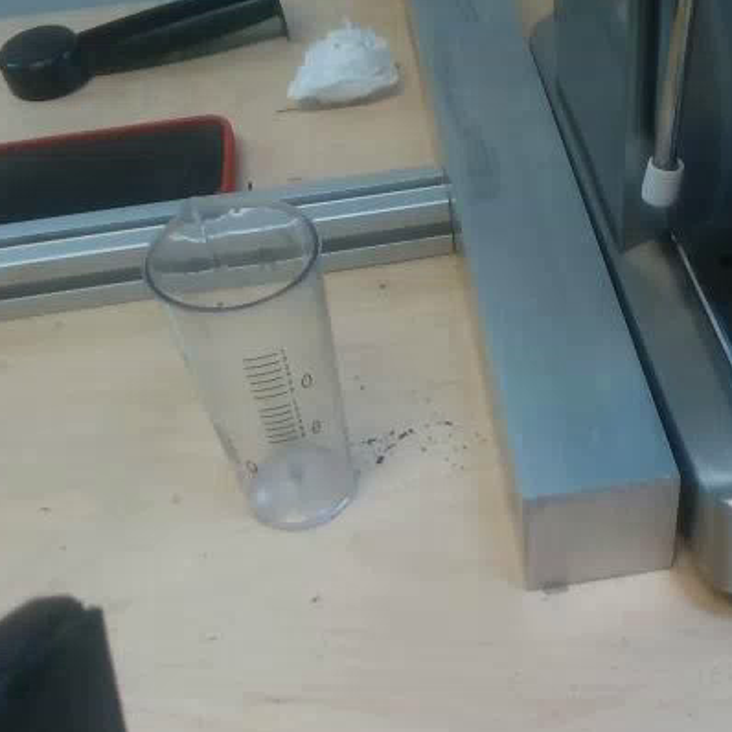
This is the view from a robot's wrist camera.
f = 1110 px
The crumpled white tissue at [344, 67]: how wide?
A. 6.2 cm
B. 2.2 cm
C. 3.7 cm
C

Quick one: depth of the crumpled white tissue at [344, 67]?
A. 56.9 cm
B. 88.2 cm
A

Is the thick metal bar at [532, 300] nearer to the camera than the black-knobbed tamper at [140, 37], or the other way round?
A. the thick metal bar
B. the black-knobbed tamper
A

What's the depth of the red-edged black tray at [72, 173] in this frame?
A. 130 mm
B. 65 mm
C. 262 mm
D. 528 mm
D

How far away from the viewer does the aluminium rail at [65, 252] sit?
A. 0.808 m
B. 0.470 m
B

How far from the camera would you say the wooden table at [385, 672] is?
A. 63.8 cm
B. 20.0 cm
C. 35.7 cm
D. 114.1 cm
C

